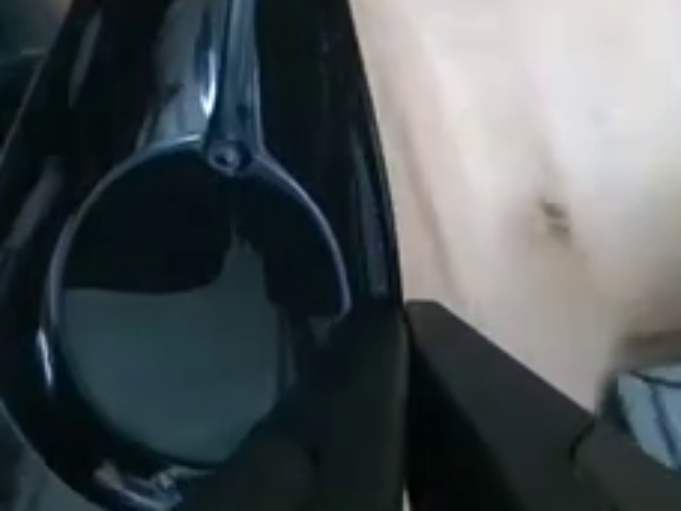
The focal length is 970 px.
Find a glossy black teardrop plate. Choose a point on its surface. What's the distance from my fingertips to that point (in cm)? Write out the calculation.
Where the fingertips would meet: pixel (401, 336), depth: about 10.9 cm
Glossy black teardrop plate: pixel (183, 231), depth: about 11.0 cm
Forward = object depth - fingertip depth = 11.0 - 10.9 = 0.1 cm
Right of the fingertips: about -2.5 cm
Down from the fingertips: about -1.2 cm
Distance = sqrt(forward^2 + right^2 + down^2) = sqrt(0.1^2 + (-2.5)^2 + (-1.2)^2) = 2.8 cm
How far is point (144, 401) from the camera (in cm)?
11.5
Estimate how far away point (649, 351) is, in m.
0.214
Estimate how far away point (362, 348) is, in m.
0.090
